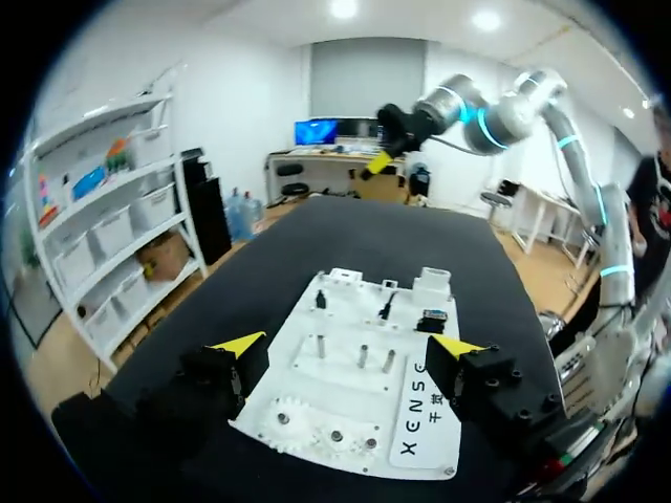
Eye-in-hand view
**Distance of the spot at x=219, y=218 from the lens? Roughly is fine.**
about 162 cm

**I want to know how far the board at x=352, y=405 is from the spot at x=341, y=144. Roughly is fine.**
about 314 cm

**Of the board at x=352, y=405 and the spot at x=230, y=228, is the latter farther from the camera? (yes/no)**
yes

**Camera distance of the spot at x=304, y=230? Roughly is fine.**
about 59 cm

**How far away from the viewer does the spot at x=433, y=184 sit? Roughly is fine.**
about 272 cm

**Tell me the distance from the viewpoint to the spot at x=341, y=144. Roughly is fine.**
about 282 cm

